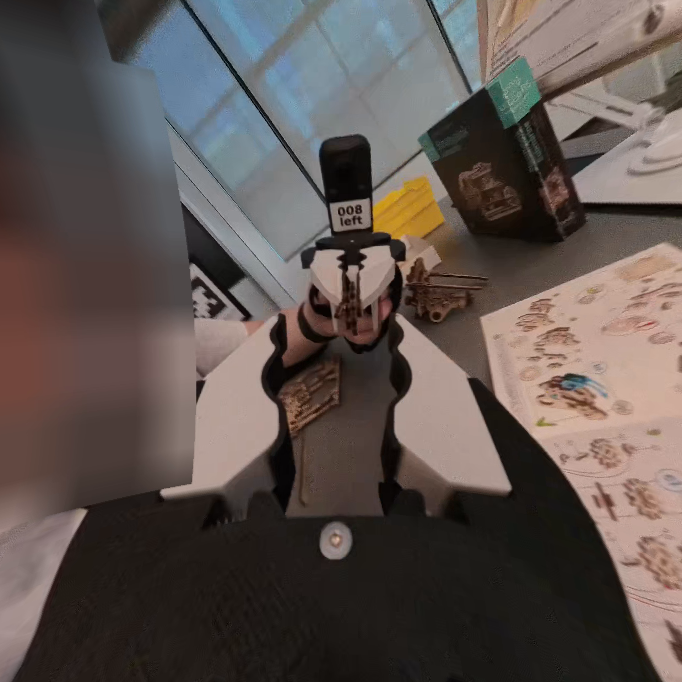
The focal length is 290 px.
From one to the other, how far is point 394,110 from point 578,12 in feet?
9.696

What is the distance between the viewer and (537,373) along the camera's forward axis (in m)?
0.202

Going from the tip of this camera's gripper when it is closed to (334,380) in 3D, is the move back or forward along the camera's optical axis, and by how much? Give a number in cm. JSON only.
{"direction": "forward", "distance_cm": 24.9}

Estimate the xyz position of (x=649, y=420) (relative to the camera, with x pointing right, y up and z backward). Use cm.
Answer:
(15.8, -4.1, -14.7)

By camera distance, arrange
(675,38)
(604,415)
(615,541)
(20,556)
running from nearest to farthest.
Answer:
(615,541) → (604,415) → (675,38) → (20,556)

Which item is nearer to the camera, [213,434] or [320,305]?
[213,434]

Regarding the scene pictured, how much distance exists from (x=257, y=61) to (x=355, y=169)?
3158mm

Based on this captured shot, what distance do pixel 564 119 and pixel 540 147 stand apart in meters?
3.406

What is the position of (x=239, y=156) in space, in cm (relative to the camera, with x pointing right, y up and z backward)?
(-95.4, 173.0, -268.3)

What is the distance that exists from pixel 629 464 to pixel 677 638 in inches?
2.49

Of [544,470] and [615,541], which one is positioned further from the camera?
[615,541]

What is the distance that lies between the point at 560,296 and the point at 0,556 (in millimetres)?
536

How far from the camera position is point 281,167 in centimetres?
272.4

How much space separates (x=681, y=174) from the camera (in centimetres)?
26.3

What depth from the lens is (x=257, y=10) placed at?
227.6cm

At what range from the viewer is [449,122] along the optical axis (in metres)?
0.328

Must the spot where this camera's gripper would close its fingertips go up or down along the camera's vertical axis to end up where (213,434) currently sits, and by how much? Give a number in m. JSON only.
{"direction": "down", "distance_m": 0.037}

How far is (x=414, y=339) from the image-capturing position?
11.2 centimetres

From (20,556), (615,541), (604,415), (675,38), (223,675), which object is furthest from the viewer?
(20,556)

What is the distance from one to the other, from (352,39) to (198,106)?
142.6cm

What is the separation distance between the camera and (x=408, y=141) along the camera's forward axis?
2.657 metres

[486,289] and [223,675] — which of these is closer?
[223,675]

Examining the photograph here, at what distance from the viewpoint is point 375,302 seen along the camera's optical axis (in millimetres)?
206

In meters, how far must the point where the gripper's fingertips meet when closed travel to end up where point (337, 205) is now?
0.172

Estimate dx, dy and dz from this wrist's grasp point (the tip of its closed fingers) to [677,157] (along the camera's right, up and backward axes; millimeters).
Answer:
(326, 164, -123)

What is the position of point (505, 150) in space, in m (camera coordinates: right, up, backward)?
(0.162, 0.188, -0.283)

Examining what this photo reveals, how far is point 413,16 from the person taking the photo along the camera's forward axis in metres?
2.312
